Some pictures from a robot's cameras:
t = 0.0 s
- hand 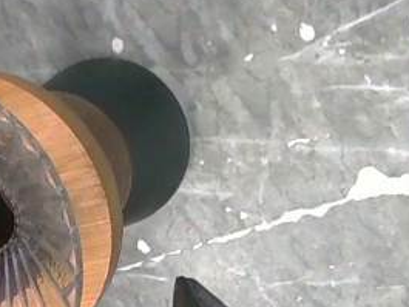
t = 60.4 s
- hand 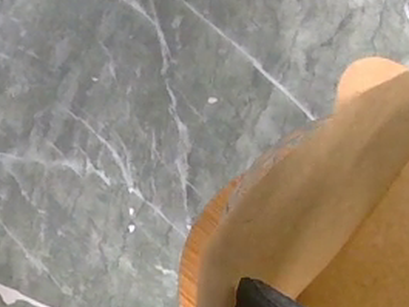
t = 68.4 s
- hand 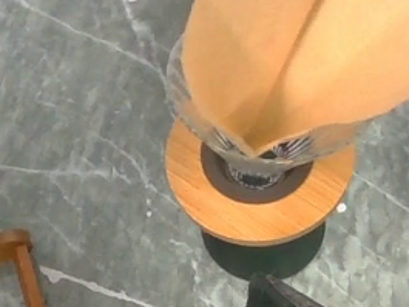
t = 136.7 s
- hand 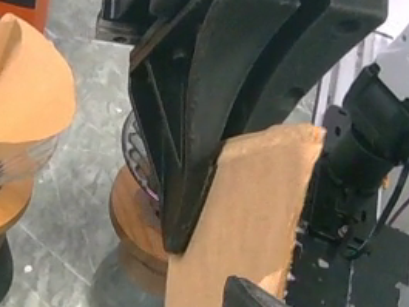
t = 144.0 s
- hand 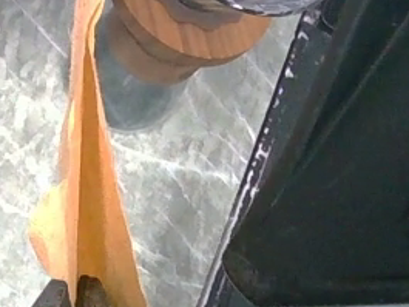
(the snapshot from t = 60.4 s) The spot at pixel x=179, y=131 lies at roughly 382 millimeters from the camera.
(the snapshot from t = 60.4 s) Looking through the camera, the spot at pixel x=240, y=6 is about 390 millimeters away.
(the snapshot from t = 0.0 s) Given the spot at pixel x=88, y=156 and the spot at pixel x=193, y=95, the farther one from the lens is the spot at pixel x=193, y=95.
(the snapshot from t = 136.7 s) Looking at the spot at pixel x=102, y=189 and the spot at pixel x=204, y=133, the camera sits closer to the spot at pixel x=204, y=133.
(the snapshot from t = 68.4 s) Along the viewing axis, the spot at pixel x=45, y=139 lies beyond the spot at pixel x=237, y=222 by 198 millimeters.
